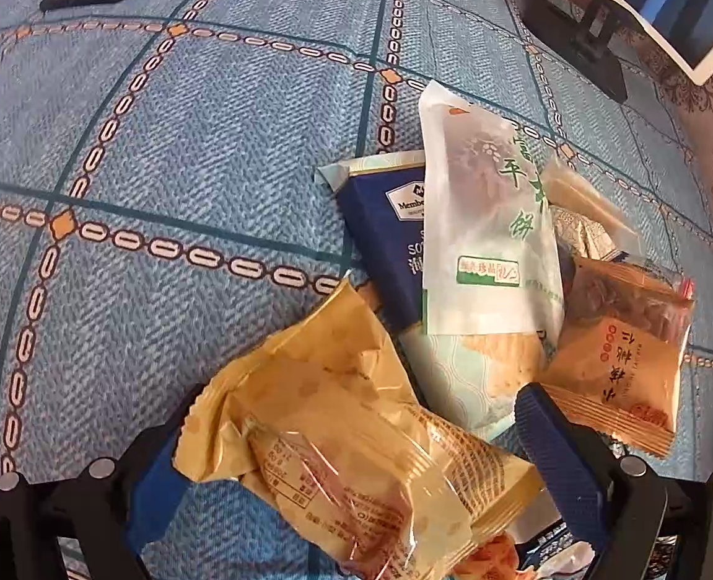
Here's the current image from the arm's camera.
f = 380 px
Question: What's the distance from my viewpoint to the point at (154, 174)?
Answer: Approximately 13.2 cm.

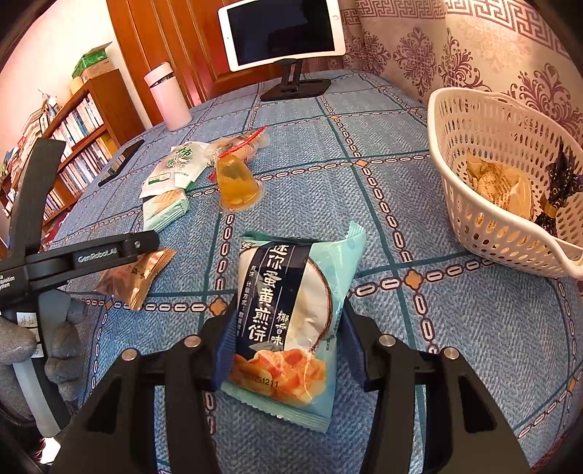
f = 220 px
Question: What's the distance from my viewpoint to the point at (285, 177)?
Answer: Approximately 20.8 cm.

